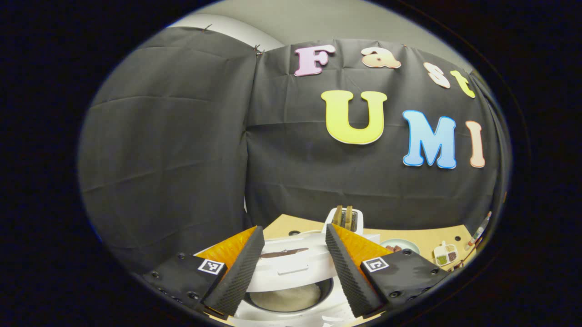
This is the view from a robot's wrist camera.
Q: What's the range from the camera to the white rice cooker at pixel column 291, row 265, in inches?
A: 3.9 inches
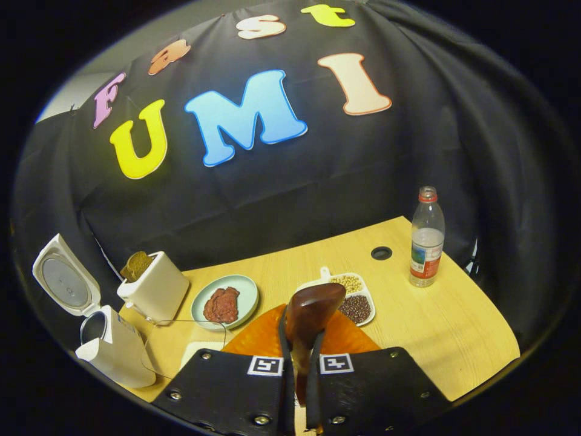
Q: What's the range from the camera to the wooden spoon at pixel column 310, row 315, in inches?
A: 3.3 inches
